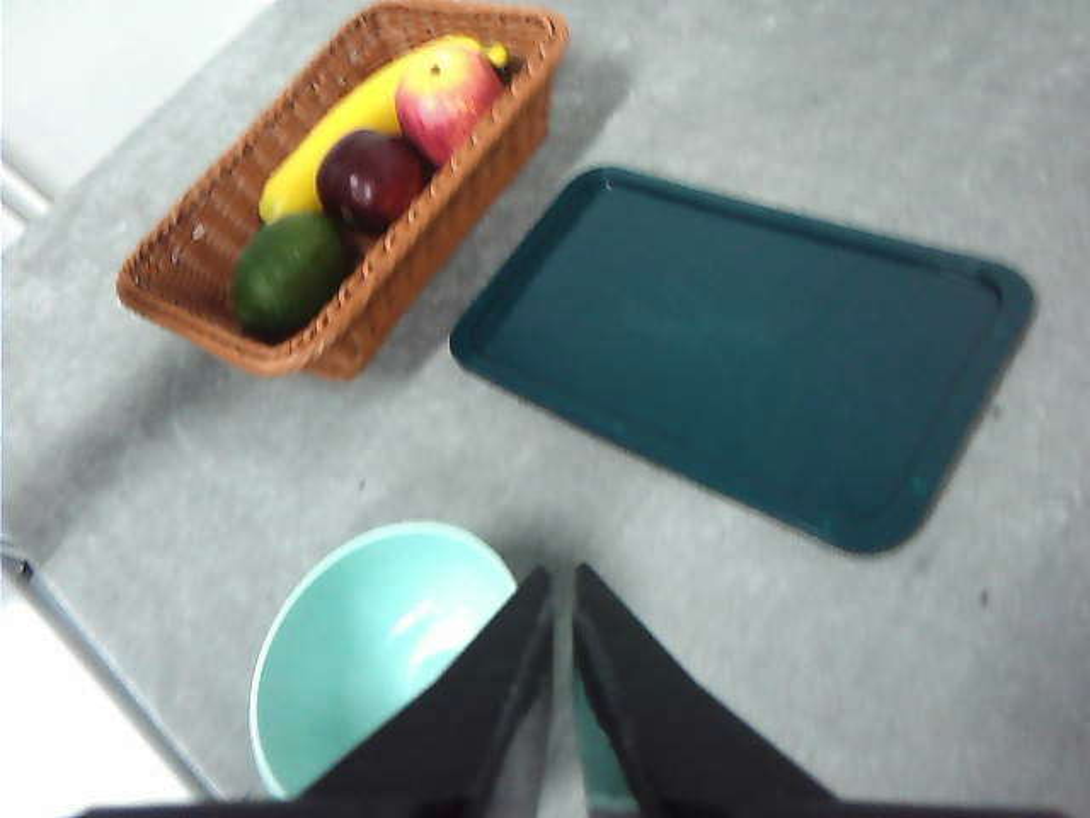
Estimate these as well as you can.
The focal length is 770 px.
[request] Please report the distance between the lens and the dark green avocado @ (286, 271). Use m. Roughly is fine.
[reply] 0.45 meters.
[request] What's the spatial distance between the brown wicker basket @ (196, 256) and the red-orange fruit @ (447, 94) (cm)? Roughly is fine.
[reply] 20 centimeters.
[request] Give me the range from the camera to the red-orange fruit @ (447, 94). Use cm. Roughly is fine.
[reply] 47 centimeters.
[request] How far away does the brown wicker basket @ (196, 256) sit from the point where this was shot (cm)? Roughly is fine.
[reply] 51 centimeters.
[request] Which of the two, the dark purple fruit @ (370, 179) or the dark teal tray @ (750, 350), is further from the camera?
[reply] The dark purple fruit.
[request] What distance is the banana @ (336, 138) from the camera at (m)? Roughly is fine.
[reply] 0.51 meters.
